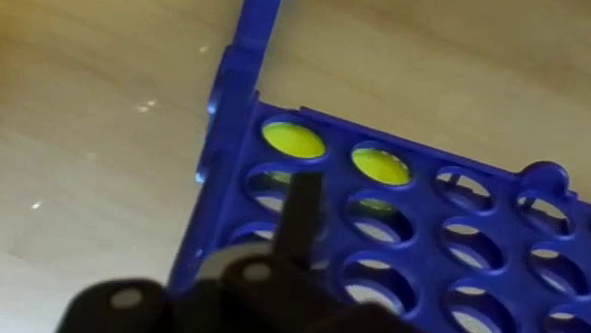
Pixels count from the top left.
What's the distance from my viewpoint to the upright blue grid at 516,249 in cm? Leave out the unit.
25.6
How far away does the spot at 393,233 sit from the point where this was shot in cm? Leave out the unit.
25.3
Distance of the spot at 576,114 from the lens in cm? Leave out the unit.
32.8
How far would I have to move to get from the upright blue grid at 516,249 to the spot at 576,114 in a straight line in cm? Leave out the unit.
10.4
